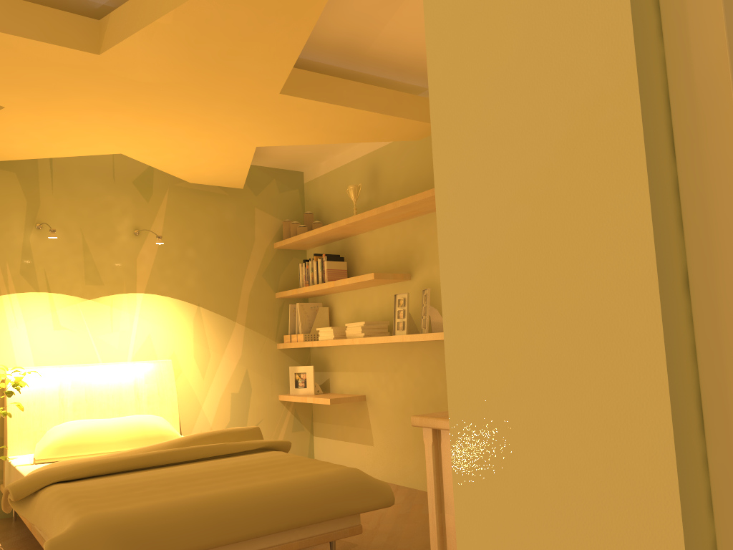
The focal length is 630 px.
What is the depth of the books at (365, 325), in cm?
428.6
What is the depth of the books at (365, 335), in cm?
426.7
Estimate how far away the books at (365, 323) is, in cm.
427.5
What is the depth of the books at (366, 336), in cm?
426.5
